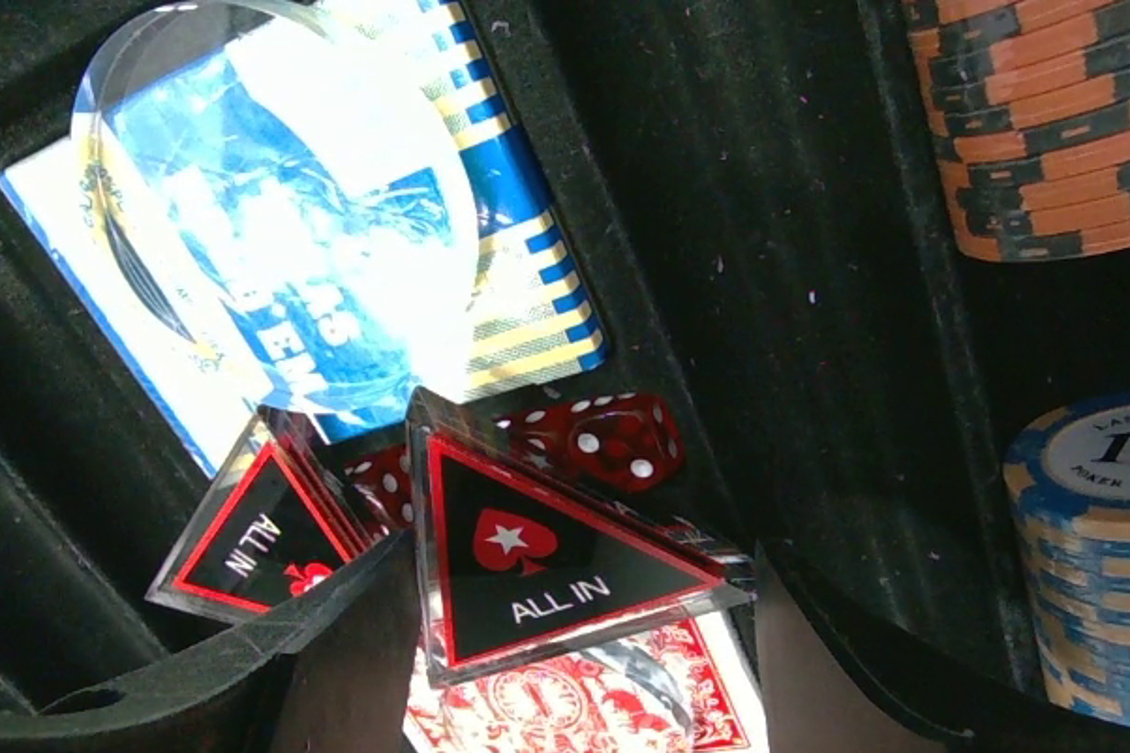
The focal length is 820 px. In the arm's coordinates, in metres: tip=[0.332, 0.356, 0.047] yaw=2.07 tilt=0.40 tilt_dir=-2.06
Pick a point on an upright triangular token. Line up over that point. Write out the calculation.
Upright triangular token: at (552, 553)
Spot straight below the gripper: (589, 549)
Error right in the image ≈ -0.001 m
Error up in the image ≈ 0.010 m
Image right, in the arm's axes = (cos(yaw), sin(yaw)) = (cos(2.07), sin(2.07)) = (-0.479, 0.878)
Image up, in the arm's axes = (-sin(yaw), cos(yaw)) = (-0.878, -0.479)
Move = error right * image right + error up * image up = -0.001 * (-0.479, 0.878) + 0.010 * (-0.878, -0.479) = (-0.008, -0.006) m
Goal = tip + move = (0.332, 0.356) + (-0.008, -0.006) = (0.324, 0.350) m
Distance to move = sqrt((-0.008)^2 + (-0.006)^2) = 0.010 m
Already lined up (within 0.02 m)? 0.010 < 0.02, so yes
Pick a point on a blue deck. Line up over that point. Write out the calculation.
Blue deck: at (534, 282)
Spot straight below the gripper: (589, 549)
Error right in the image ≈ -0.009 m
Error up in the image ≈ 0.048 m
Image right, in the arm's axes = (cos(yaw), sin(yaw)) = (cos(2.07), sin(2.07)) = (-0.479, 0.878)
Image up, in the arm's axes = (-sin(yaw), cos(yaw)) = (-0.878, -0.479)
Move = error right * image right + error up * image up = -0.009 * (-0.479, 0.878) + 0.048 * (-0.878, -0.479) = (-0.038, -0.031) m
Goal = tip + move = (0.332, 0.356) + (-0.038, -0.031) = (0.294, 0.325) m
Distance to move = sqrt((-0.038)^2 + (-0.031)^2) = 0.049 m
Already lined up (within 0.02 m)? 0.049 >= 0.02, so no
